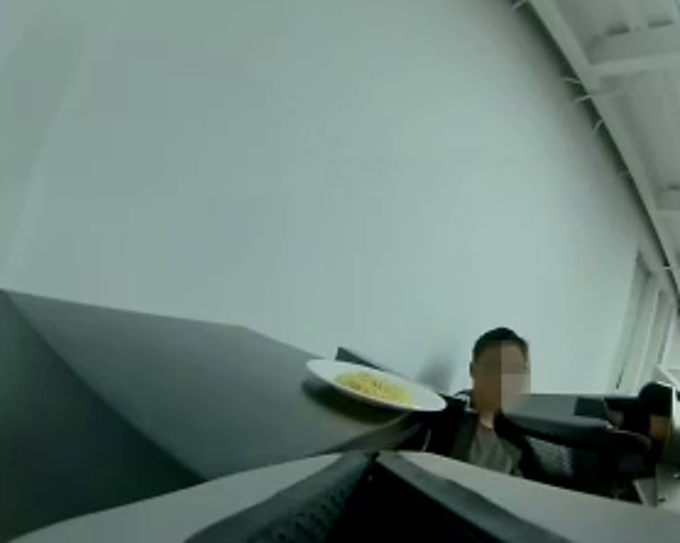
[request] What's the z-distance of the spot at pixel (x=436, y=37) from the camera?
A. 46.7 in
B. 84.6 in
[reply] A.
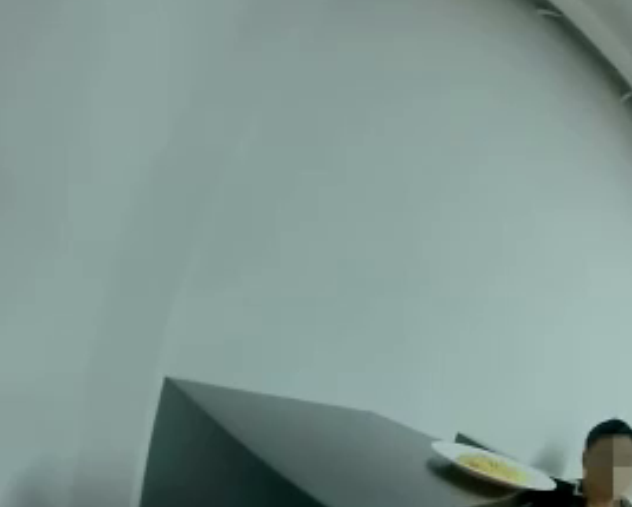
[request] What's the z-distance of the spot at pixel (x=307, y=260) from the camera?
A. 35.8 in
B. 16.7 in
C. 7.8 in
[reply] A.
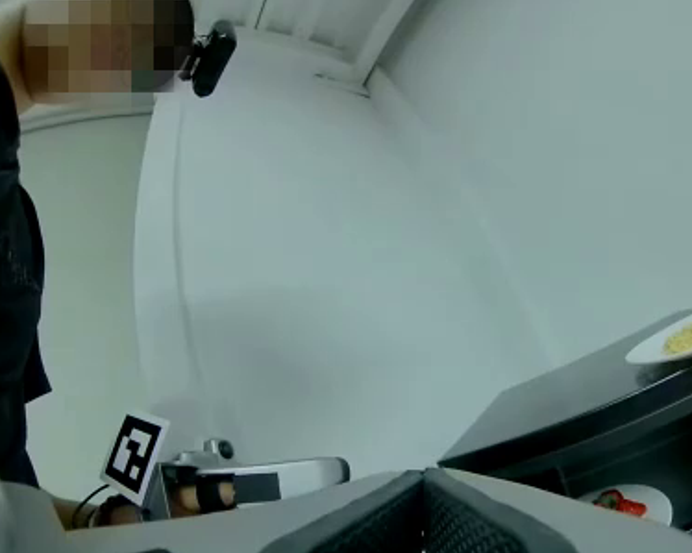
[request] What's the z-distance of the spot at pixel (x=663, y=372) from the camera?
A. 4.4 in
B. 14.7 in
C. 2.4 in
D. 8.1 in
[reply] A.
